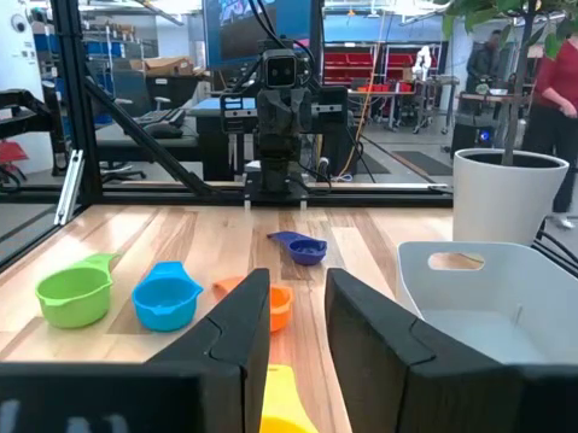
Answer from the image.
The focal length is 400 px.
[INFO] sideways move to the green cup seen at (73, 291): Left by 8.5 in
[INFO] the green cup seen at (73, 291) vertical displacement from TCP boresight, wrist camera: Down by 6.4 in
[INFO] the small yellow plastic measuring cup seen at (285, 417) forward separation from the fingertips along the approach axis: 3.6 in
[INFO] the green cup seen at (73, 291) approach-axis distance ahead of gripper: 10.7 in
